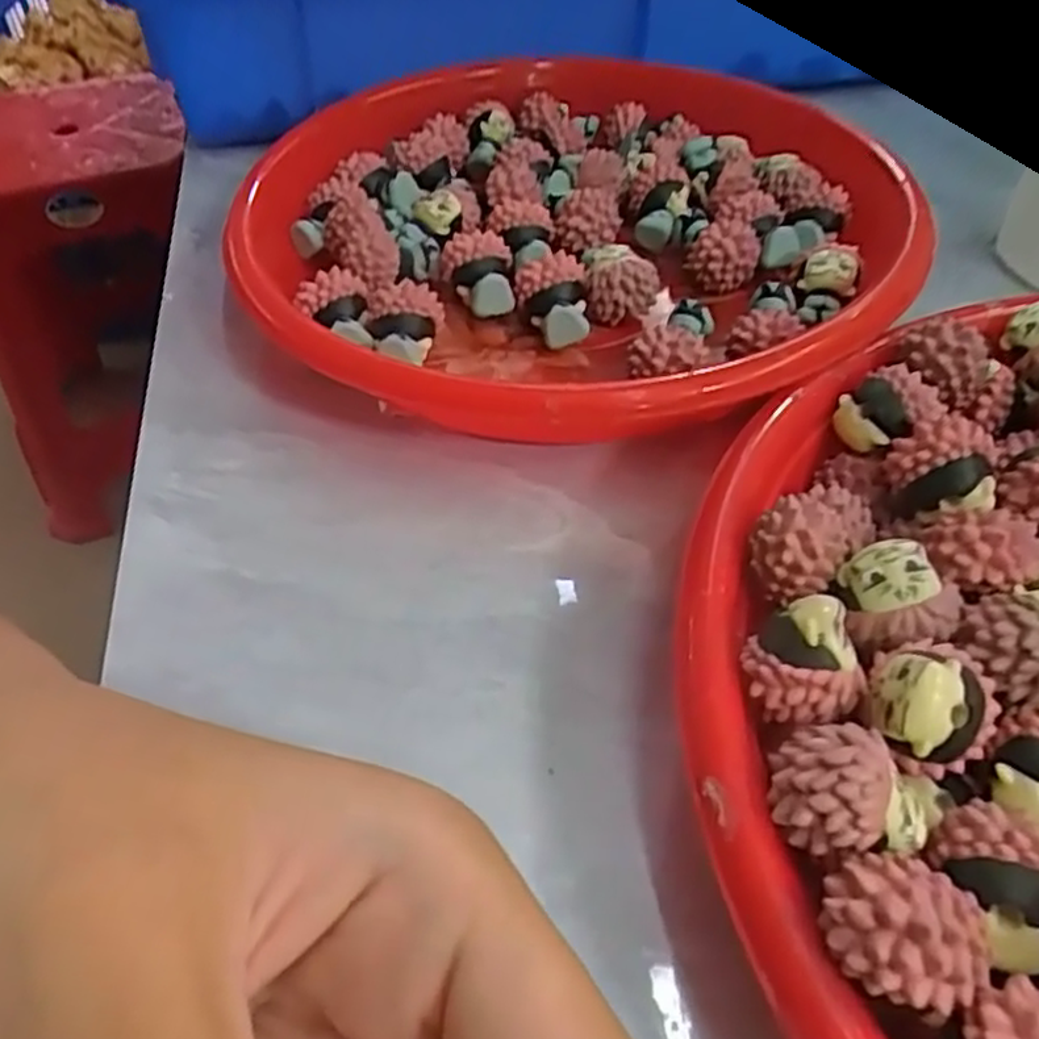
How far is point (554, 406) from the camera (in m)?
0.25
